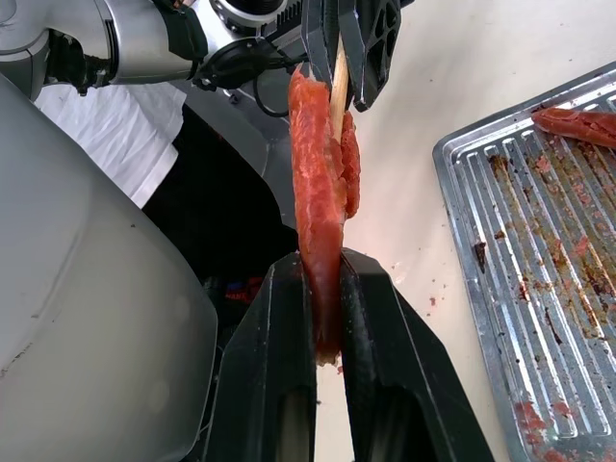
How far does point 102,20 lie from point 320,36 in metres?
0.221

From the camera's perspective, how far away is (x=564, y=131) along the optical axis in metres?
0.233

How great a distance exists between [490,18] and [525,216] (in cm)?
22.0

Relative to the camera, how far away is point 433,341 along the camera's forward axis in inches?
2.57

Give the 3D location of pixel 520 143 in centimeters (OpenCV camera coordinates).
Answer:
(14.8, -5.9, 25.9)

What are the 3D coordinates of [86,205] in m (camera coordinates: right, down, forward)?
(-0.133, -0.015, 0.229)

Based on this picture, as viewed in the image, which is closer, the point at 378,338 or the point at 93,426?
the point at 378,338

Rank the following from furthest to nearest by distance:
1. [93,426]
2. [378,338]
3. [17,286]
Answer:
[93,426]
[17,286]
[378,338]

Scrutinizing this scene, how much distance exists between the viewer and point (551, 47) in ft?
0.962

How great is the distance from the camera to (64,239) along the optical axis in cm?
21.1

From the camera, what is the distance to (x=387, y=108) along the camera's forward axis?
1.198ft

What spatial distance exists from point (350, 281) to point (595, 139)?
225 millimetres

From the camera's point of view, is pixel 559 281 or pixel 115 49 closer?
pixel 559 281

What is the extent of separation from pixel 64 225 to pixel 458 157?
265mm

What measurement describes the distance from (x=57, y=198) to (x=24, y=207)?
0.019m

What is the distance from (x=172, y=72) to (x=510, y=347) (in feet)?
1.030

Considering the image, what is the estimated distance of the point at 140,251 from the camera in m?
0.267

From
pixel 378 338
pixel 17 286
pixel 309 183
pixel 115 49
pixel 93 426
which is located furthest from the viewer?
pixel 115 49

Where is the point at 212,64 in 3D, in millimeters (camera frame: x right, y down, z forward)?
(-78, -140, 318)

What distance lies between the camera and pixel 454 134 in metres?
0.283

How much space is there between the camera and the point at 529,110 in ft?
0.855

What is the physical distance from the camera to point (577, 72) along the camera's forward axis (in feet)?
0.878

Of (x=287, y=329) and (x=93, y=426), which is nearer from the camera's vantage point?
(x=287, y=329)
